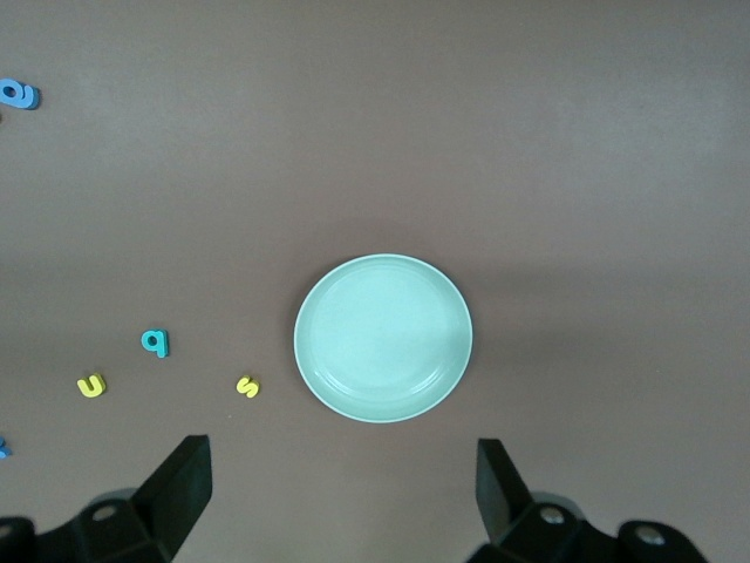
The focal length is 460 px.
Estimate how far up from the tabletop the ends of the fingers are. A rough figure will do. I'd estimate 35 cm.
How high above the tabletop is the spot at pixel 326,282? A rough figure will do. Its height is 2 cm.
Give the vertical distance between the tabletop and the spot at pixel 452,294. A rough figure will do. It's 2 cm up.
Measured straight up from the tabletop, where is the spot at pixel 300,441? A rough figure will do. It's 0 cm up.
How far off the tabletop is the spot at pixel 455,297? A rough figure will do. It's 2 cm up.
